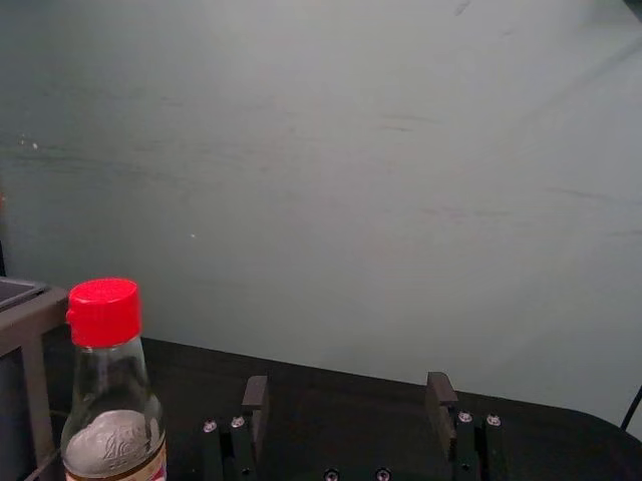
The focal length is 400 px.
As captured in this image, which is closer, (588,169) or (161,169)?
(588,169)

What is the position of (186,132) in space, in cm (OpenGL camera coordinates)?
(-24.0, 19.5, -70.4)

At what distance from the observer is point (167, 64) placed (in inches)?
26.64

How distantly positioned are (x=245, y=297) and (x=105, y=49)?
50.9cm

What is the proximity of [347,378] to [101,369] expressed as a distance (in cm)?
29.2

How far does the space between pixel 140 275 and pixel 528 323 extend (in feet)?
2.442

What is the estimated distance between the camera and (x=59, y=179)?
0.769 m

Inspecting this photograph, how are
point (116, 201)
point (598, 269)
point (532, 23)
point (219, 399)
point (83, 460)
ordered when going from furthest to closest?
point (116, 201) → point (598, 269) → point (532, 23) → point (219, 399) → point (83, 460)

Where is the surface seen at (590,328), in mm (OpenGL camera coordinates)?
(477, -153, -691)

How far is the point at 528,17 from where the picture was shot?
1.903 ft

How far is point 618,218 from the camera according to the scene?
2.093 ft

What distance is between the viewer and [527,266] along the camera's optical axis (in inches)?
26.68

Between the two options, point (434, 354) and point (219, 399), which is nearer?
point (219, 399)

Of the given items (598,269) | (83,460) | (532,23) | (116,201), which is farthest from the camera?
(116,201)

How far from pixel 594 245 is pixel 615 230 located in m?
0.037

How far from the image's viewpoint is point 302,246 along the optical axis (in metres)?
0.725

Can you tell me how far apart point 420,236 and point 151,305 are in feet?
1.813

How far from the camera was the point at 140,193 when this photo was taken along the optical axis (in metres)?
0.748

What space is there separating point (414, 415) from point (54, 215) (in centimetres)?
78.2

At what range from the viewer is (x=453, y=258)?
69.1 centimetres

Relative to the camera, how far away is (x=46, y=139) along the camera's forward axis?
75.1 centimetres

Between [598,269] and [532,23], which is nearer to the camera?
[532,23]

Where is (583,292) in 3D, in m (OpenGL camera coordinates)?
(0.454, -0.088, -0.676)
